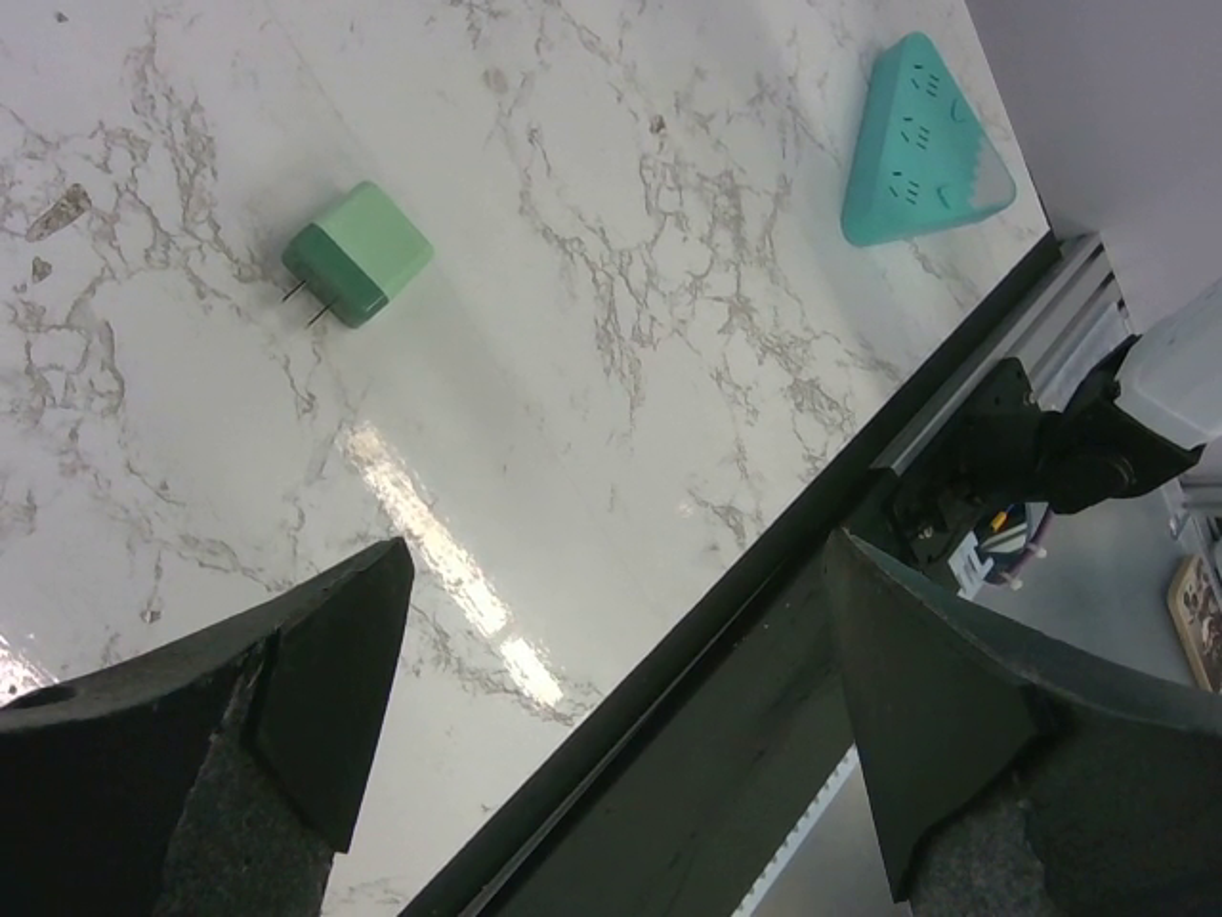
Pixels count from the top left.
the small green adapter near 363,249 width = 4.9 cm.
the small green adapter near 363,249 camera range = 29.5 cm.
